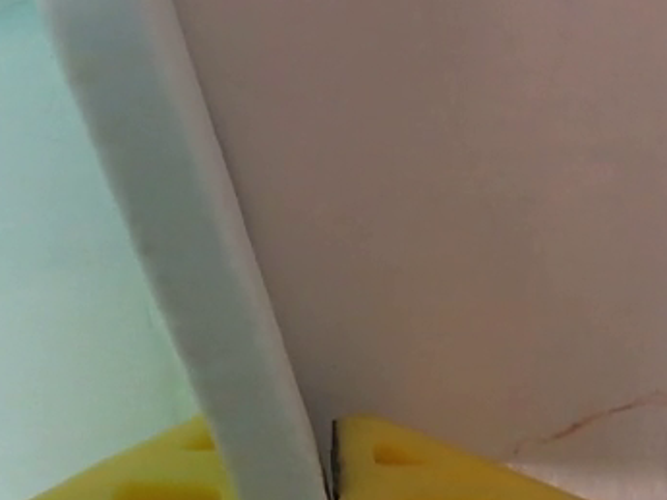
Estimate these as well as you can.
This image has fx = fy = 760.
Query: Work out how far the surface at (283,37) is from the camera's viewpoint. Say it as you would aloud.
Result: nine centimetres
Query: Is the surface at (528,425) at less than 4 centimetres from the camera?
Result: no
Query: What depth would a depth sensor at the camera report for the surface at (638,236)? Say it as you would aloud.
Result: nine centimetres
Query: Along the viewing direction, how far away is the surface at (664,178)? Say it as you would aloud.
Result: nine centimetres
Query: How far from the camera would you say the surface at (584,82) is? Say it as you would aloud.
Result: nine centimetres
Query: What distance is the surface at (664,64) from the camera at? Say it as you would aloud.
Result: nine centimetres
Query: Find out if the surface at (362,151) is farther than 6 centimetres from the camera
Result: yes
